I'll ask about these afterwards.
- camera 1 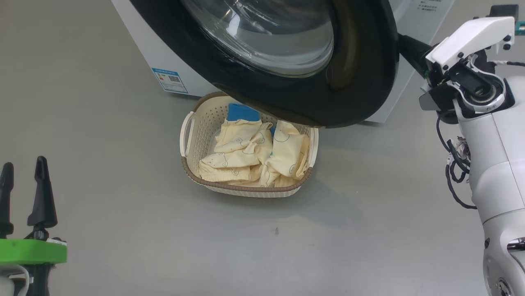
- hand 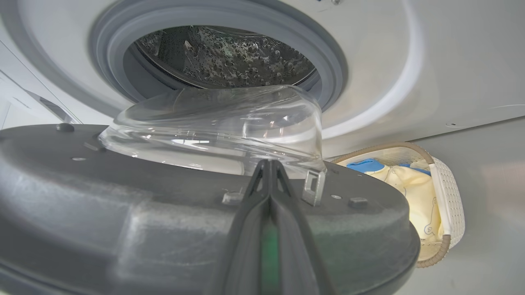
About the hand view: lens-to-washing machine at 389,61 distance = 7.8 inches.
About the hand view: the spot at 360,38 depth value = 7.0 inches.
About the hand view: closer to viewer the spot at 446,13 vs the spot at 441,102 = The spot at 446,13.
